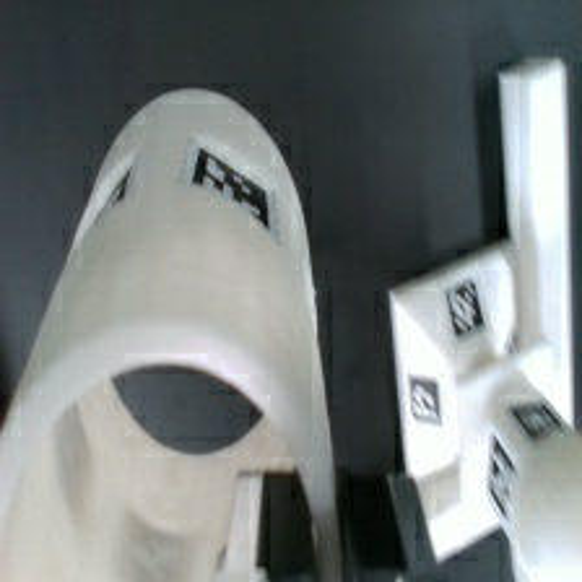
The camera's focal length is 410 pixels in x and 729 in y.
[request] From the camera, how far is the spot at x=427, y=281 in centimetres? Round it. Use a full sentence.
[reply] Measured from the camera, the spot at x=427, y=281 is 28 centimeters away.
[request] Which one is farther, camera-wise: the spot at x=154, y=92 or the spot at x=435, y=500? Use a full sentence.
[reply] In terms of distance to the camera, between the spot at x=154, y=92 and the spot at x=435, y=500 the larger belongs to the spot at x=435, y=500.
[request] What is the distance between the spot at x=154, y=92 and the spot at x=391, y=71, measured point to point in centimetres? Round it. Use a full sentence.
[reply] The distance of the spot at x=154, y=92 from the spot at x=391, y=71 is about 14 centimeters.
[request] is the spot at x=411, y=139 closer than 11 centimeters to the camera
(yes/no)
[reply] No
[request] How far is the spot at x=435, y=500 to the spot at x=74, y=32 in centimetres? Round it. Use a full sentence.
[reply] A straight line from the spot at x=435, y=500 to the spot at x=74, y=32 would be 28 centimeters long.
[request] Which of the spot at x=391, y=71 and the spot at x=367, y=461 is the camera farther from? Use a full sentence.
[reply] Out of the spot at x=391, y=71 and the spot at x=367, y=461, the one further from the camera is the spot at x=367, y=461.
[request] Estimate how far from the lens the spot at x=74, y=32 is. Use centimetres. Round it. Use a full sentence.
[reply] The depth of the spot at x=74, y=32 is 23 centimeters.
